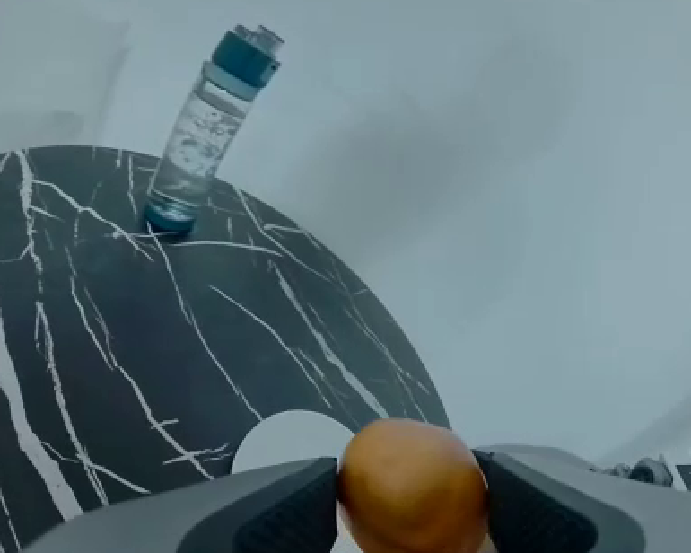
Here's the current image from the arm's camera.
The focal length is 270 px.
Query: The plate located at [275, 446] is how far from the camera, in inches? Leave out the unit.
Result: 8.9
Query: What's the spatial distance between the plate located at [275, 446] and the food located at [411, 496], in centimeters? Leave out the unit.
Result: 18.7
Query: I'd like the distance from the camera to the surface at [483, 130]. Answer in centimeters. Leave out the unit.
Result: 51.0
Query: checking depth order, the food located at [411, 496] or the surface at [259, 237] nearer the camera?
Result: food located at [411, 496]
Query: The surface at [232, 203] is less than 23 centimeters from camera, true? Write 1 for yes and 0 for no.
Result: 0
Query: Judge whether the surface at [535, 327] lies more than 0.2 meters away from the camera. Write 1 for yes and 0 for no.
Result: 1
